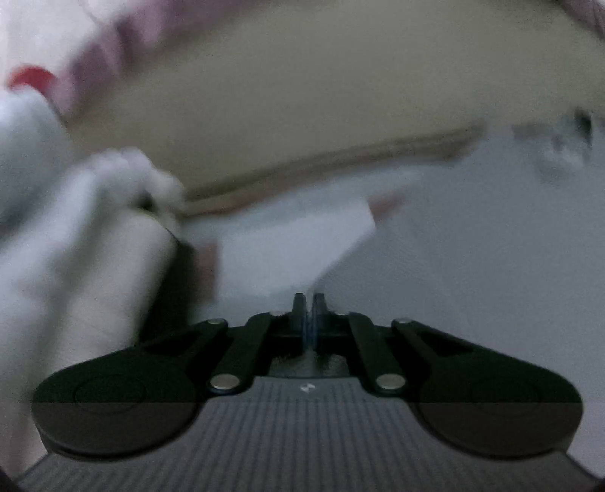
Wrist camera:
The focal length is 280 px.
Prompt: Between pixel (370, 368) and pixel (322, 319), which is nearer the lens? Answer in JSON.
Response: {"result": "pixel (370, 368)"}

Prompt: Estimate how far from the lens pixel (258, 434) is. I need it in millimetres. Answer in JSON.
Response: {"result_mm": 46}

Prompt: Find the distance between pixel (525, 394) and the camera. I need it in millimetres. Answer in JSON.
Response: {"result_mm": 46}

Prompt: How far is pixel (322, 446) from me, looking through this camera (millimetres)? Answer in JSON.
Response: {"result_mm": 43}

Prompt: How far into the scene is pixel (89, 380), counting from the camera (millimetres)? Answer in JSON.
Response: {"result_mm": 52}

